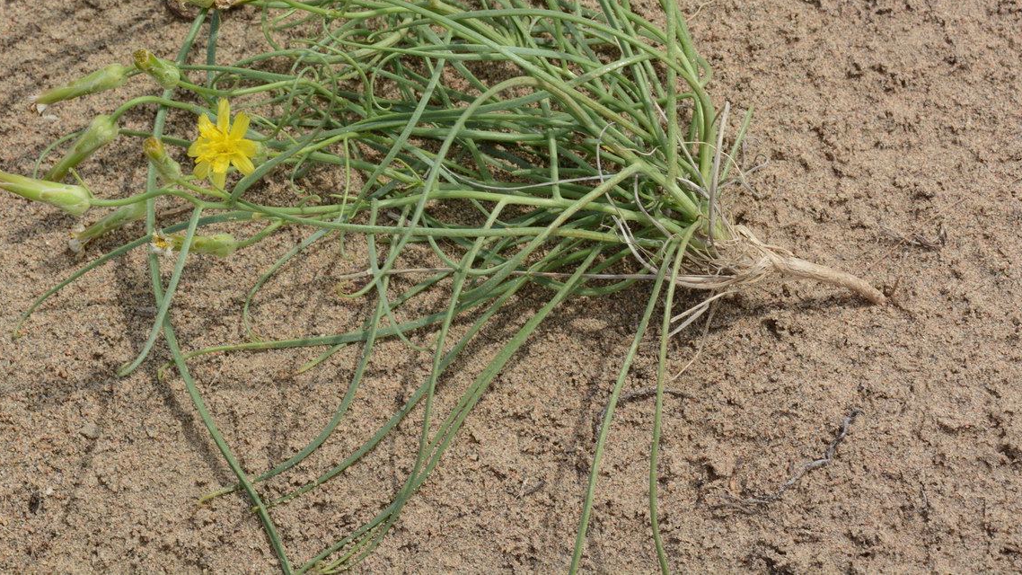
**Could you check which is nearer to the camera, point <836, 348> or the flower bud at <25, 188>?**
the flower bud at <25, 188>

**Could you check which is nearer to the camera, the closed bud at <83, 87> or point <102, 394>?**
the closed bud at <83, 87>

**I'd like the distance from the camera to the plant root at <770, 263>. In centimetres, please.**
approximately 25.6 centimeters

